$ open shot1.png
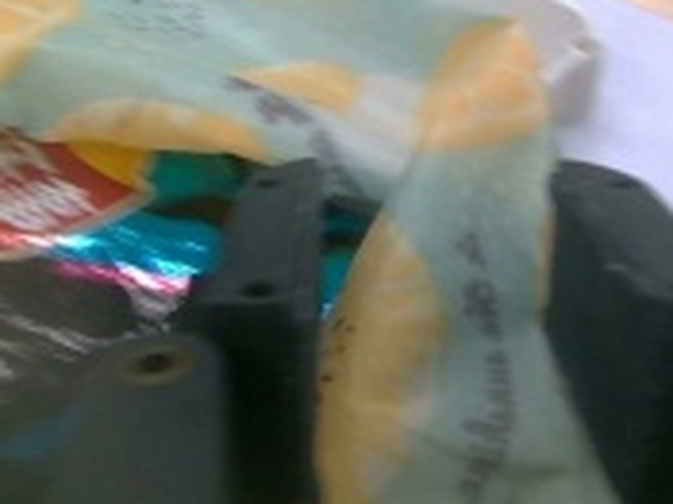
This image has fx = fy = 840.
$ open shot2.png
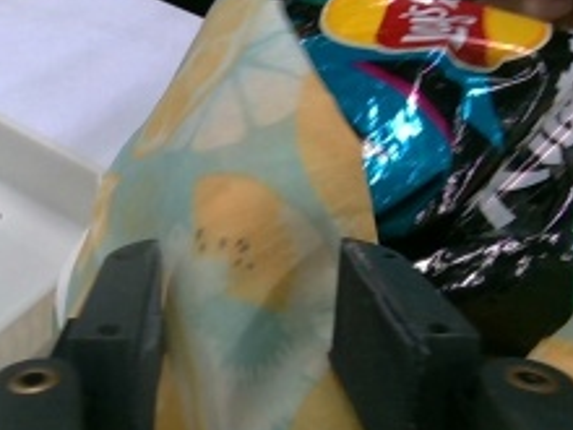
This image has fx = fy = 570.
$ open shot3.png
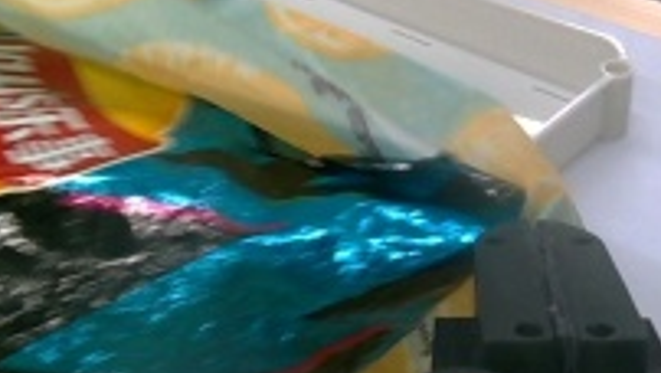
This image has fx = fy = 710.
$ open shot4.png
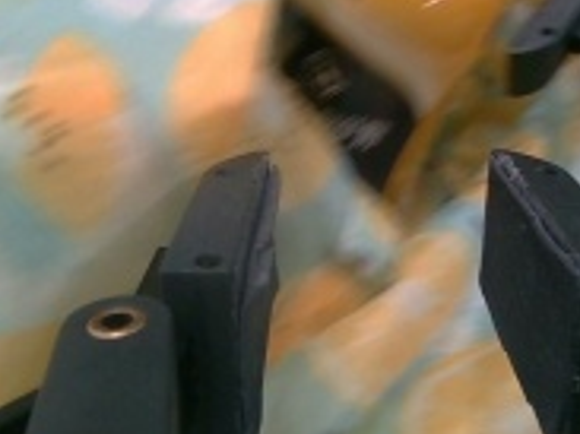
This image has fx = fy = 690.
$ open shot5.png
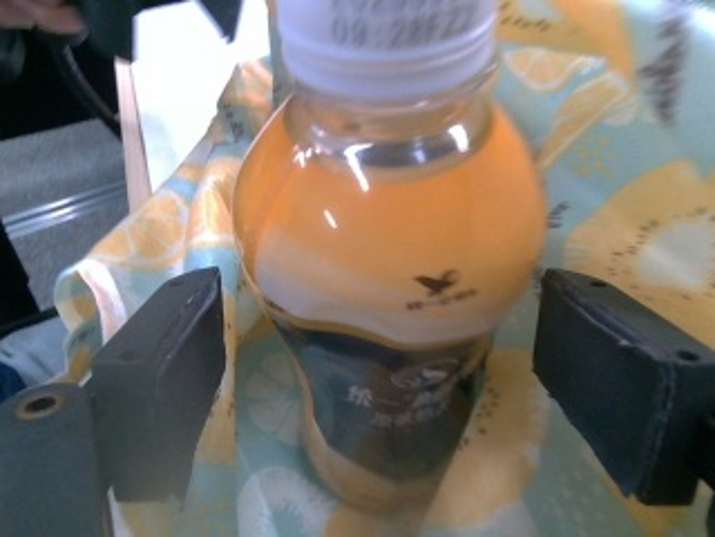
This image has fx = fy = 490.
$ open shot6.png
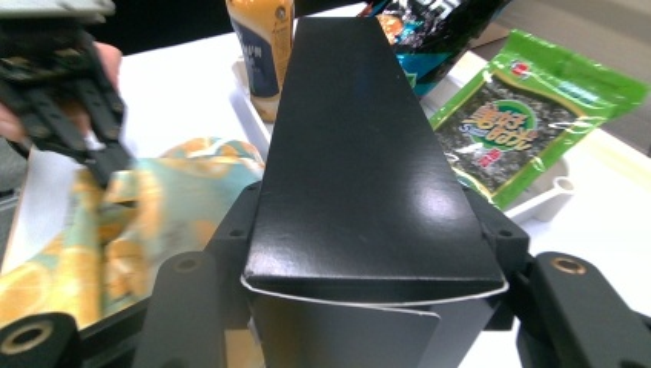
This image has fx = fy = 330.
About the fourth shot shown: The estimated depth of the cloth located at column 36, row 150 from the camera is 129 mm.
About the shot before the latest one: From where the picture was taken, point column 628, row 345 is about 76 mm away.
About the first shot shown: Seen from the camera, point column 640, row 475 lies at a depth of 79 mm.
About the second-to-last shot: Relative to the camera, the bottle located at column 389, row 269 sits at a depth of 71 mm.
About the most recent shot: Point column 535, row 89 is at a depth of 276 mm.
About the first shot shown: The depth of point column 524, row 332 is 93 mm.
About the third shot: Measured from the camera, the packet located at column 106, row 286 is 117 mm away.
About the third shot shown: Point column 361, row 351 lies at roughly 123 mm from the camera.
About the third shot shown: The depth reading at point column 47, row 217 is 131 mm.
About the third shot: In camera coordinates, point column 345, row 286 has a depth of 120 mm.
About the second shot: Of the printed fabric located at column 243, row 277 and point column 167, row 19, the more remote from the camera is point column 167, row 19.
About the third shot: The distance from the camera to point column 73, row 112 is 161 mm.
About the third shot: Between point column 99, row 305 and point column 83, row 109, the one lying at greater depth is point column 83, row 109.
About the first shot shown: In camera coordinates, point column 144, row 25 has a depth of 147 mm.
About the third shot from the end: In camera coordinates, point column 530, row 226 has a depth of 85 mm.
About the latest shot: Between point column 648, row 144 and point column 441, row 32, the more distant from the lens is point column 648, row 144.
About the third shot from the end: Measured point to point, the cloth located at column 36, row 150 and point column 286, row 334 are 72 mm apart.
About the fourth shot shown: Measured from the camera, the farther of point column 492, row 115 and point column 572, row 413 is point column 492, row 115.
